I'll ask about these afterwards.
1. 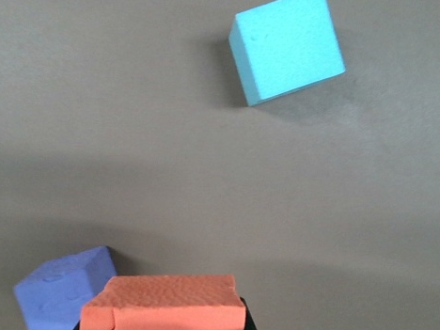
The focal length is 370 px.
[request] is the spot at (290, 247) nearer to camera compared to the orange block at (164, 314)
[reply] No.
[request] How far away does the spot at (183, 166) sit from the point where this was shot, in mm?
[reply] 310 millimeters.
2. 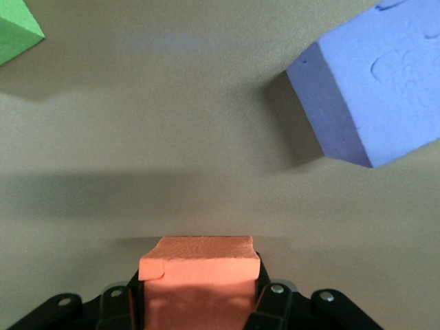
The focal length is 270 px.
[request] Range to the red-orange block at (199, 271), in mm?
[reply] 121 millimeters.
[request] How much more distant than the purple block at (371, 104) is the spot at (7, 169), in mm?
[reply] 70 millimeters.
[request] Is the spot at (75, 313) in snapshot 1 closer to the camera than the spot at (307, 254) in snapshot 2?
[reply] No.
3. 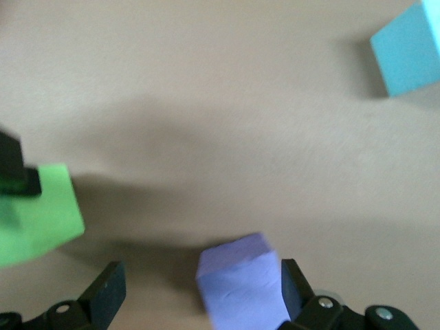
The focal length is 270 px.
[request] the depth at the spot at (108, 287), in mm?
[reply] 126 millimeters.
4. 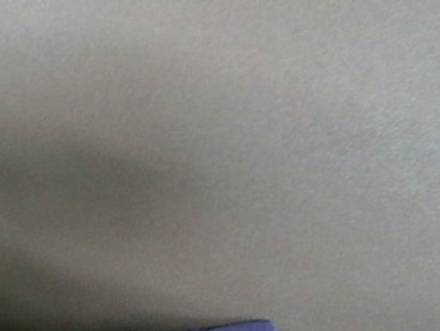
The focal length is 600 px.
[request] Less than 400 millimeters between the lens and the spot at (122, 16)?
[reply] Yes.
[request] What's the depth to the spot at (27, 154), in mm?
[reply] 177 millimeters.
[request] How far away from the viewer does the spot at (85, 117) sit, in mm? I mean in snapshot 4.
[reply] 177 millimeters.
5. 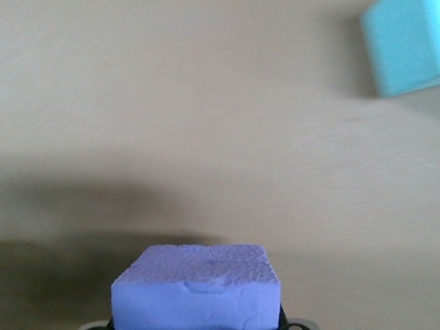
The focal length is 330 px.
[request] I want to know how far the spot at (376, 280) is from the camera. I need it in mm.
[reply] 218 millimeters.
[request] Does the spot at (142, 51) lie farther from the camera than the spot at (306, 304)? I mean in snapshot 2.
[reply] Yes.
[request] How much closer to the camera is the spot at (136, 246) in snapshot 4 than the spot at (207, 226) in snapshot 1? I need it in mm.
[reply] 137 millimeters.
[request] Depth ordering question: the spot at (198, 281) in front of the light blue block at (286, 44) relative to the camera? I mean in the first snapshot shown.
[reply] Yes.
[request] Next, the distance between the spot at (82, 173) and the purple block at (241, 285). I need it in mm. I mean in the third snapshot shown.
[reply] 172 millimeters.
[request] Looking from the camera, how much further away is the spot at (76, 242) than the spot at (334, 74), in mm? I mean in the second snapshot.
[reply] 76 millimeters.
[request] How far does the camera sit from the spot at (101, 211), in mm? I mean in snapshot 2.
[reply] 177 millimeters.
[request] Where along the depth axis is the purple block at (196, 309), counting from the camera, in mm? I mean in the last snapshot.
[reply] 105 millimeters.
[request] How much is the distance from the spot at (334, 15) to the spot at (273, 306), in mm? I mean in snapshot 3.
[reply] 255 millimeters.
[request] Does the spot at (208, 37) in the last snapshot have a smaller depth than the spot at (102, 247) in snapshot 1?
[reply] Yes.
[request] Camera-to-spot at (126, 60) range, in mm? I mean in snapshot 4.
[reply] 177 millimeters.
